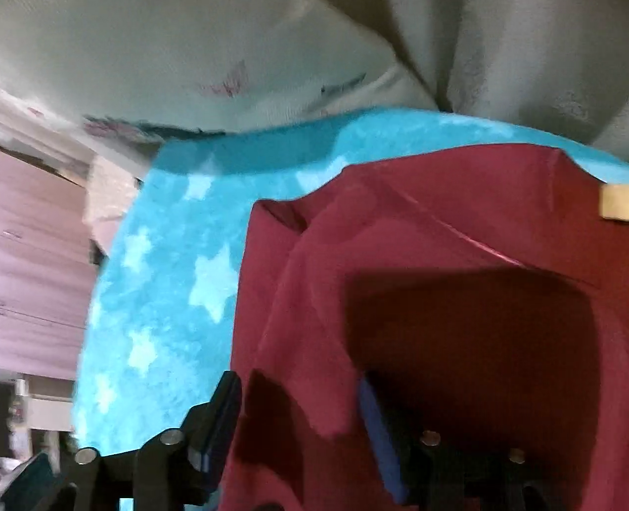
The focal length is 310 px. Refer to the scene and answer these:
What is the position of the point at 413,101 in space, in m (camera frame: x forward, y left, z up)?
(0.222, -0.083, 0.131)

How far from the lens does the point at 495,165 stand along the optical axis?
0.434ft

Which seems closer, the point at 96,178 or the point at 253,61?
the point at 253,61

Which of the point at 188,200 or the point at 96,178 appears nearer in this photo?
the point at 188,200

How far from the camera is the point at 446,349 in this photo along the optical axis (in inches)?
4.42

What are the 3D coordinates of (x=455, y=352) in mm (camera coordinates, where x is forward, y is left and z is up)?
(110, -58, -38)

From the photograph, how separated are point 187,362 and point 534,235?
24.4 cm

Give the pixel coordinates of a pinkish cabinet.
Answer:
[19, 265]

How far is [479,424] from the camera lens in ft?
0.312

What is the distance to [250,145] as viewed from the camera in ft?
0.870

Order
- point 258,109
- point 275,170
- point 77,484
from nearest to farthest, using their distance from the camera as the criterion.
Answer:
point 77,484, point 258,109, point 275,170

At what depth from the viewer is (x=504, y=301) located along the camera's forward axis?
0.360ft

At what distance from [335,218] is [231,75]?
0.113 m

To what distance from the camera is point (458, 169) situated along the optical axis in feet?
0.457

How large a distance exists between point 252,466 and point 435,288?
12.5 cm

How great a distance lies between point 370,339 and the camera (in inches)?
5.00

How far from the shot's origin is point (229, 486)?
0.120 meters

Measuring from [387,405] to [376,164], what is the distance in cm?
12.2
